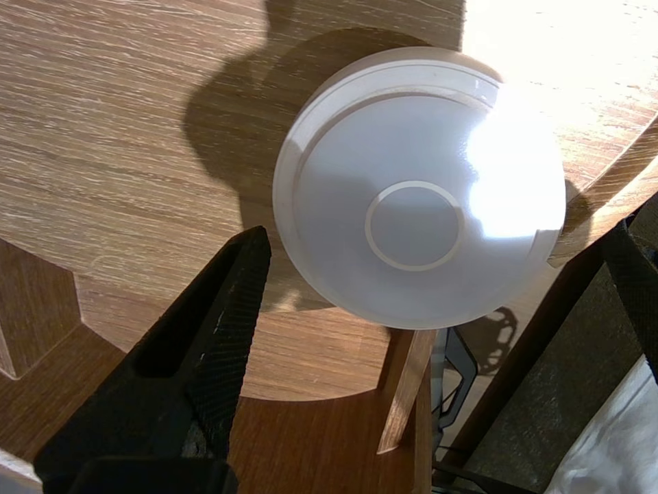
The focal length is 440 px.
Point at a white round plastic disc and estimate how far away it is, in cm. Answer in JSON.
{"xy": [419, 184], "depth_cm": 10.9}
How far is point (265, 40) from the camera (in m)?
0.155
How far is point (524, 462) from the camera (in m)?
0.743
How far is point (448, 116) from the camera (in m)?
0.104
